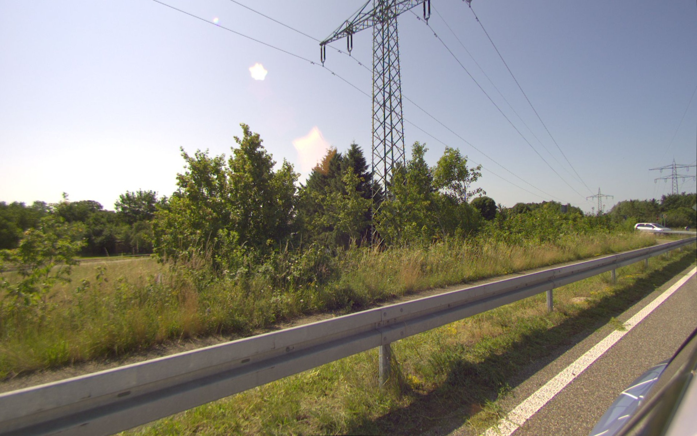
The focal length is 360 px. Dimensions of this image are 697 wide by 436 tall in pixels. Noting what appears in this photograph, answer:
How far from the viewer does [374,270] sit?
7968 millimetres

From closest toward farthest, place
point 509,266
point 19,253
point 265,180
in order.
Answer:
point 265,180 < point 19,253 < point 509,266

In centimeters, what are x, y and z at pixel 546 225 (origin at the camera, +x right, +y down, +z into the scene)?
(1239, 70, 2202)

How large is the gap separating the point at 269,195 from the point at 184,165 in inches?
88.6

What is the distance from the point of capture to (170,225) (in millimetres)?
9491

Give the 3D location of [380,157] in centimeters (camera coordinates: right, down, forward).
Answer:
(292, -431, 2881)

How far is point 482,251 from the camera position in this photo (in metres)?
12.8

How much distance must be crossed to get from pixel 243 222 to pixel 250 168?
1418 millimetres

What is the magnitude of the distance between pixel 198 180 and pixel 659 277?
39.2 feet

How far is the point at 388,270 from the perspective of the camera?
28.6 ft

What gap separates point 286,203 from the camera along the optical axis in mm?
9890

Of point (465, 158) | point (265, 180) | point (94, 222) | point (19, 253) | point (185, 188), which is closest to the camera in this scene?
point (185, 188)

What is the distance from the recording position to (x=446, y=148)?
2418 cm

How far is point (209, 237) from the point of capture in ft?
27.7

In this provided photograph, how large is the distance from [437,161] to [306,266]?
59.1ft

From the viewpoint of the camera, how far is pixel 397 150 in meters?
28.8

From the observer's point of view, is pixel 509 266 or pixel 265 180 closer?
pixel 265 180

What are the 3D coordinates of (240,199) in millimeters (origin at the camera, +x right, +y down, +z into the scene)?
(-2465, -334, 8617)

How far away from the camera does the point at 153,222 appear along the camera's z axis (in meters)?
9.04

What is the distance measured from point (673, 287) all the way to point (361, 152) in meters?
37.8

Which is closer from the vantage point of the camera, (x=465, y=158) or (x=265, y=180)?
(x=265, y=180)

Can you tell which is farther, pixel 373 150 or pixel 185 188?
pixel 373 150

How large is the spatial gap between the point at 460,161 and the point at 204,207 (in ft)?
59.9
